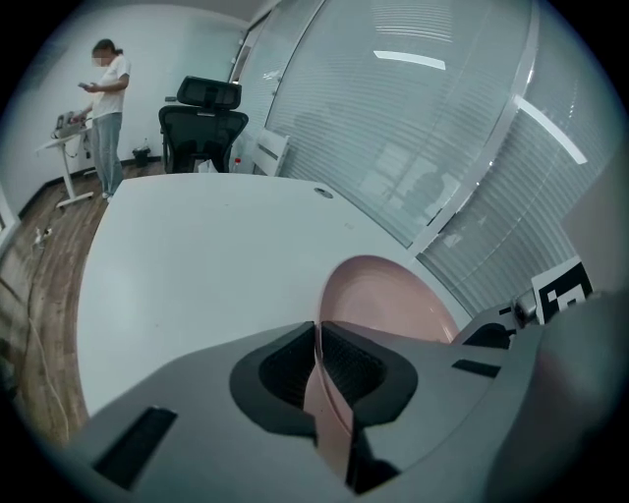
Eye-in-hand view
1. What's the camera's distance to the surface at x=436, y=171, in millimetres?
Somewhere near 303 mm.
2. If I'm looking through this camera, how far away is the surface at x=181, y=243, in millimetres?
139 mm or so.
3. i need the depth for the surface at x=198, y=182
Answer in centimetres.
I'd estimate 23.3 cm.
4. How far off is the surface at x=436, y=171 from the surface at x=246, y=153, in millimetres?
Just about 1219 mm.
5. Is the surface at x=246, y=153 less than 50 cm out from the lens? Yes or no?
no
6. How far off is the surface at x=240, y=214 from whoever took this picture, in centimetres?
The camera is 21.8 cm from the surface at x=240, y=214.
